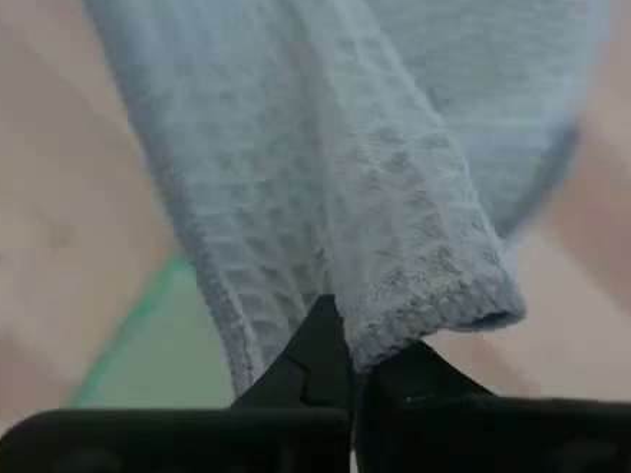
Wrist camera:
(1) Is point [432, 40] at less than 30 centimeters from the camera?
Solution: Yes
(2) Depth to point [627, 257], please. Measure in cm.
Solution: Estimated at 18.1 centimeters.
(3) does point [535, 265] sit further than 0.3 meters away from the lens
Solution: No
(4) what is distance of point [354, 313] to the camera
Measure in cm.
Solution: Looks like 8.8 centimeters.
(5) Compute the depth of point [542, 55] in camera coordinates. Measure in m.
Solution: That's 0.161 meters.
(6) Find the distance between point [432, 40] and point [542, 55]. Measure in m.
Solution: Roughly 0.038 meters.
